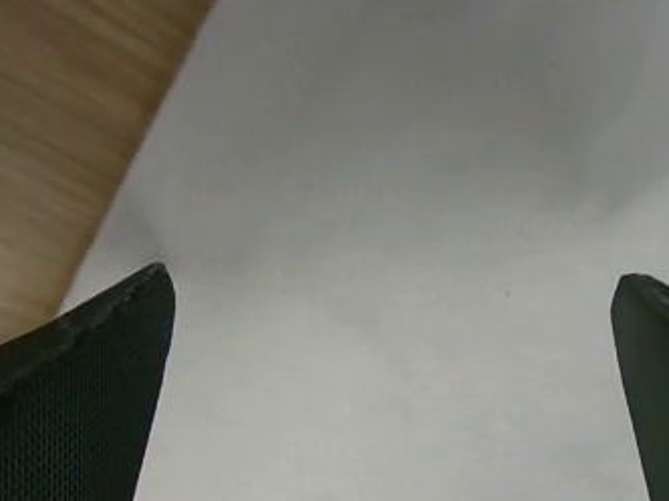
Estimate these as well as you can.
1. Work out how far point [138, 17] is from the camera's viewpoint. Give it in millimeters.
I'd say 129 mm.
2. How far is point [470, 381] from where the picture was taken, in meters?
About 0.195 m.
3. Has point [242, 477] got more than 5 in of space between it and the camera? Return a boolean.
true
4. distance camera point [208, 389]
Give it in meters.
That's 0.190 m.
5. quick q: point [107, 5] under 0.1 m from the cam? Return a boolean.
false
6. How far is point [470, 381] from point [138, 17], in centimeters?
Close to 11.6 cm.
